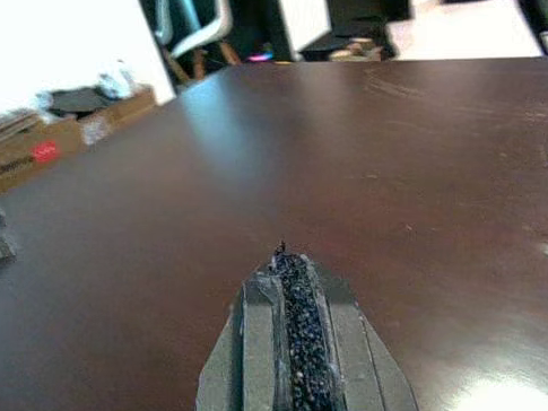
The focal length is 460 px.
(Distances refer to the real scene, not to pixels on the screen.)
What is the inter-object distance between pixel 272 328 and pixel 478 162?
0.952ft

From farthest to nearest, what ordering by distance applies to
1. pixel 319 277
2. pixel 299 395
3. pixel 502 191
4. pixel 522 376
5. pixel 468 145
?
pixel 468 145 > pixel 502 191 > pixel 522 376 > pixel 319 277 > pixel 299 395

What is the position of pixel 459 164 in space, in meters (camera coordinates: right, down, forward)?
(0.129, -0.028, 0.331)

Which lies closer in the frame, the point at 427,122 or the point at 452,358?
the point at 452,358

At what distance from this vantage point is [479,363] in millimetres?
198

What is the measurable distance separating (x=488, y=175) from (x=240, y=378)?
0.931 ft

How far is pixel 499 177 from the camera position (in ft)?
1.000

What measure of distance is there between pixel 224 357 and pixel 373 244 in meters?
0.216

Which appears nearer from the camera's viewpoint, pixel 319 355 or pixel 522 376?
pixel 319 355

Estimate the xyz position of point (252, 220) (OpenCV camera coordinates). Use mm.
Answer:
(-16, 12, 340)

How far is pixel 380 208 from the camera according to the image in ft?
1.023

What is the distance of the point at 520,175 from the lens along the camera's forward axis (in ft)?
0.988

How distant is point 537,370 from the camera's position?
189 millimetres

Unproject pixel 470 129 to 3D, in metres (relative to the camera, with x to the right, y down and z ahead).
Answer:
(0.152, -0.059, 0.368)

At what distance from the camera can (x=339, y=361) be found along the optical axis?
74 mm

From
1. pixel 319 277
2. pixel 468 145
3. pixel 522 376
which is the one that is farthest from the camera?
pixel 468 145

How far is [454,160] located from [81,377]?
0.283 m

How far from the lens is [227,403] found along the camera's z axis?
0.068 meters

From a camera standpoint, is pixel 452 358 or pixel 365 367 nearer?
pixel 365 367

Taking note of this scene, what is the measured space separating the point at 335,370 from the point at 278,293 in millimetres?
20

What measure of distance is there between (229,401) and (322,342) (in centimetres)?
1.9

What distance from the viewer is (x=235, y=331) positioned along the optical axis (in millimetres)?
81

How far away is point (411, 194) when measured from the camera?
31.5cm
